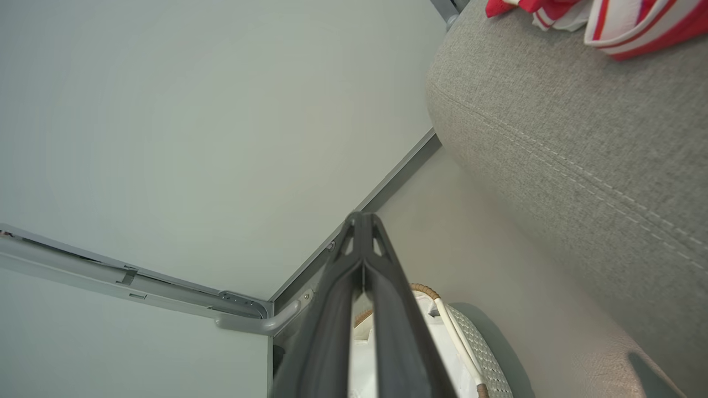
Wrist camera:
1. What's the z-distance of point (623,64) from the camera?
145 mm
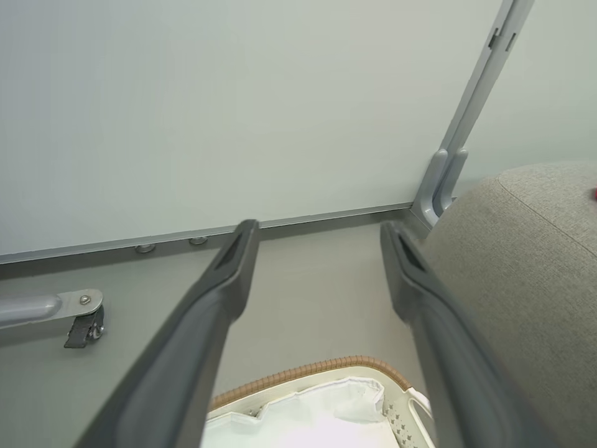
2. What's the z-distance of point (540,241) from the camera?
360 mm
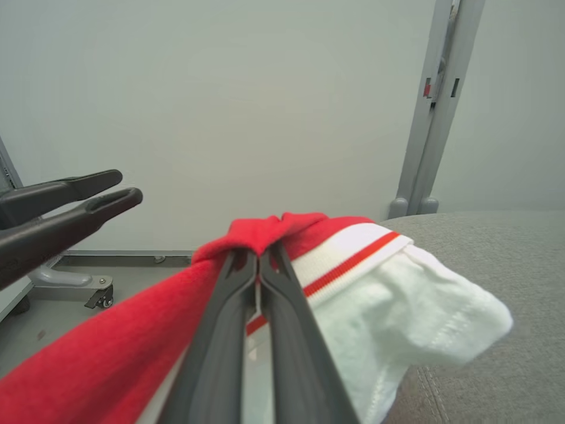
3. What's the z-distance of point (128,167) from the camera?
652 mm
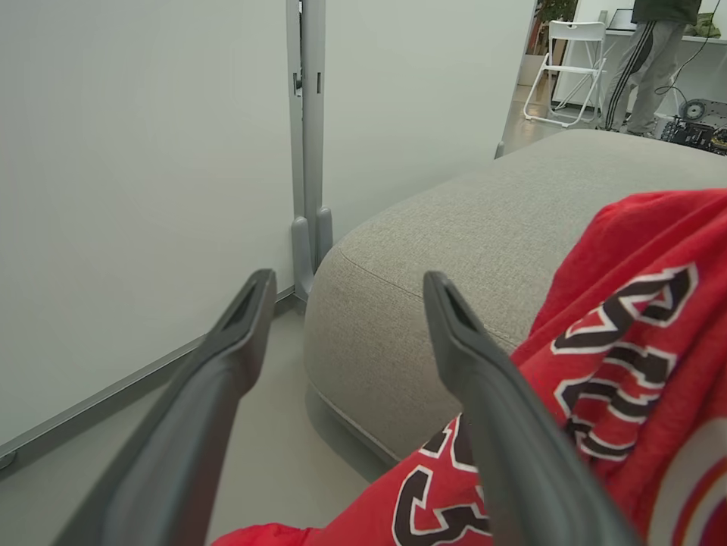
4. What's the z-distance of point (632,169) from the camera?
665 mm
